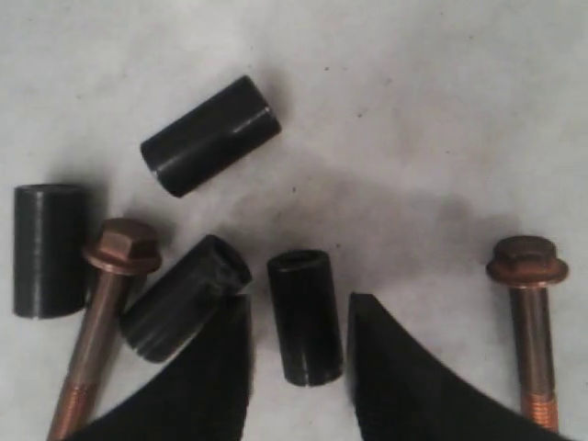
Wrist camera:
Farther one, the spot at pixel (x=471, y=346) or the short black sleeve located at (x=305, y=316)? -> the spot at pixel (x=471, y=346)
Depth to the spot at pixel (x=310, y=125), please. -> 132 mm
From the camera, how far is the spot at pixel (x=544, y=251)? -> 127 mm
